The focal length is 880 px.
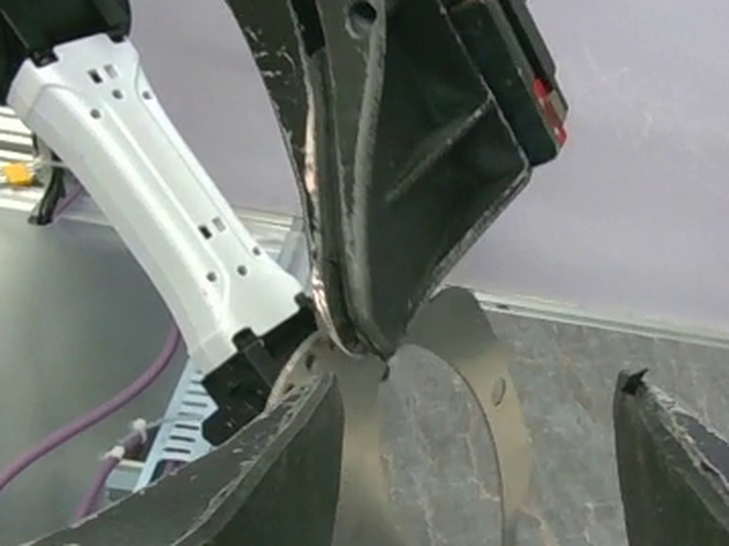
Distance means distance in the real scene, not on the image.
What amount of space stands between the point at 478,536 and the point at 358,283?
431 millimetres

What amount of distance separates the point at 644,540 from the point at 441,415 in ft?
1.842

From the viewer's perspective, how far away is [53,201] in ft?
2.671

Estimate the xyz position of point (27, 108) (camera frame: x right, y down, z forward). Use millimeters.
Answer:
(-179, -89, 507)

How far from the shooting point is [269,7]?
230 millimetres

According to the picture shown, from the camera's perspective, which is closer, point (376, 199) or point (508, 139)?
point (376, 199)

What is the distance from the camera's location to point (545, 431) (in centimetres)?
66.7

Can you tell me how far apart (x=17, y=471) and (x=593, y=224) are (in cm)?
51.3

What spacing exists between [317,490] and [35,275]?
67.4 centimetres

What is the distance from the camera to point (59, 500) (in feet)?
1.918

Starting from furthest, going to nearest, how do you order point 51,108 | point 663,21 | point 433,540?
1. point 663,21
2. point 433,540
3. point 51,108

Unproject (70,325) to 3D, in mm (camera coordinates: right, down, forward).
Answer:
(-221, 41, 708)

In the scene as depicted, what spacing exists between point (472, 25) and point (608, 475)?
48.5 cm

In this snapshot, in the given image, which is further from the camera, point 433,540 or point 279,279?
point 433,540

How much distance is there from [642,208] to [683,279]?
0.309ft

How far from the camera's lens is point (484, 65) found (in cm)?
23.7

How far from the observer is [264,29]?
0.761 feet

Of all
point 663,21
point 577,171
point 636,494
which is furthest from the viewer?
point 577,171

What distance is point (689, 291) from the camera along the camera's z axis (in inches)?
32.74

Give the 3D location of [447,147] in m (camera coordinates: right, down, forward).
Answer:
(0.023, -0.033, 0.233)

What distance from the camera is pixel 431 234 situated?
0.740 feet

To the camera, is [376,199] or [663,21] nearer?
[376,199]

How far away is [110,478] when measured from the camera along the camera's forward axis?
1.966 ft
